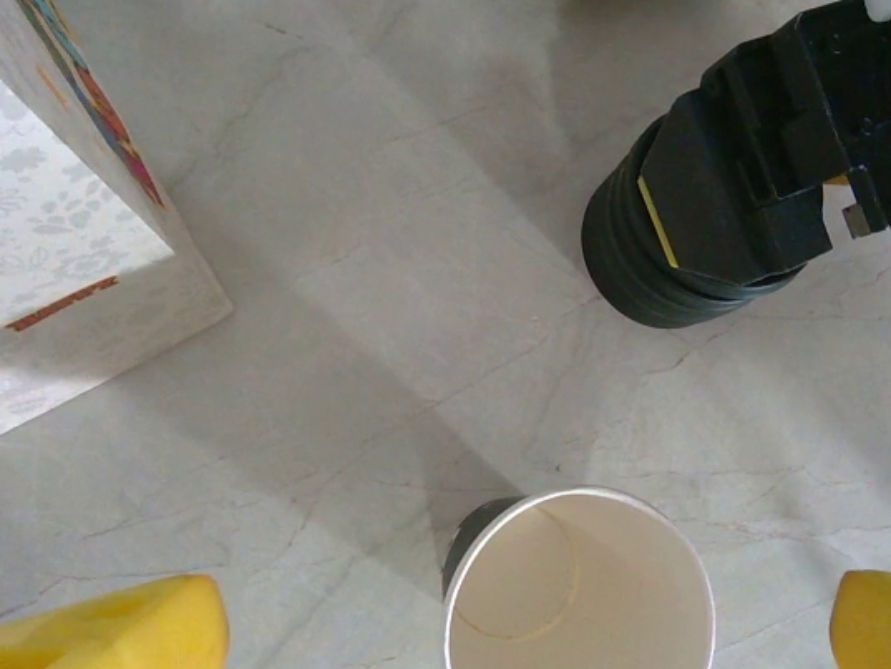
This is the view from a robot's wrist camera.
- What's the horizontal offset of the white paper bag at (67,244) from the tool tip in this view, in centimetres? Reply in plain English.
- The sideways correction needed to align the end effector with the white paper bag at (67,244) is 11.4 cm to the left.
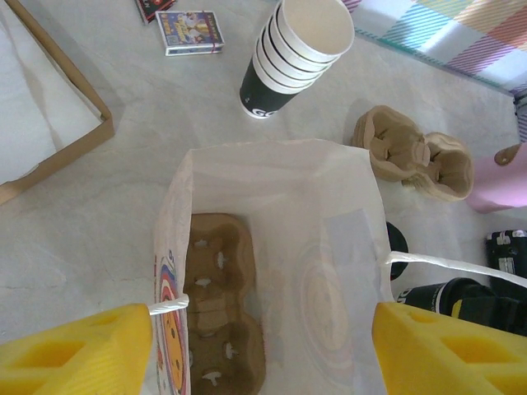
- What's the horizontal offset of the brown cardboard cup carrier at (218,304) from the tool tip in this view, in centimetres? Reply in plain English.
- The sideways correction needed to align the end effector with the brown cardboard cup carrier at (218,304) is 4.6 cm to the left.
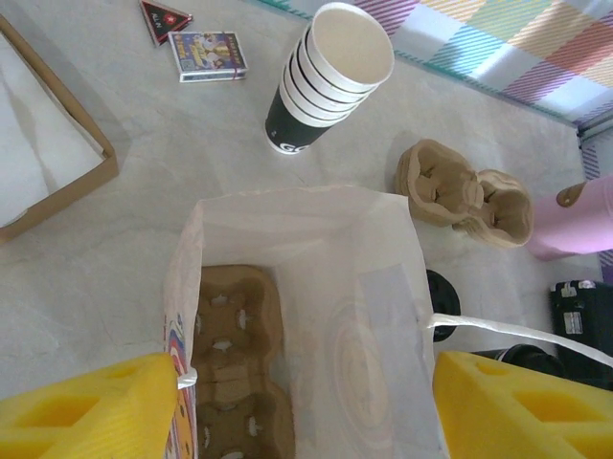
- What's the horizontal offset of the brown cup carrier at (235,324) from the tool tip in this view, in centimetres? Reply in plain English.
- The sideways correction needed to align the end effector with the brown cup carrier at (235,324) is 7.2 cm to the left.
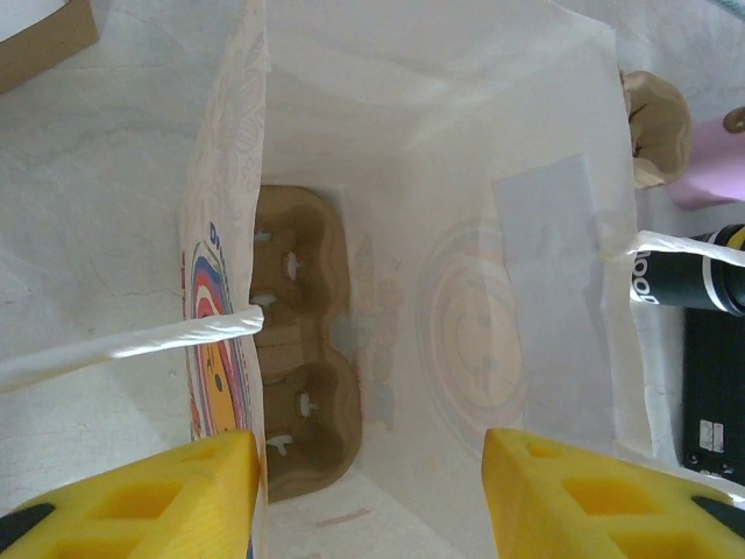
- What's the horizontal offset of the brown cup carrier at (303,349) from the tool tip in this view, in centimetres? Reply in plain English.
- The sideways correction needed to align the end effector with the brown cup carrier at (303,349) is 4.6 cm to the left.
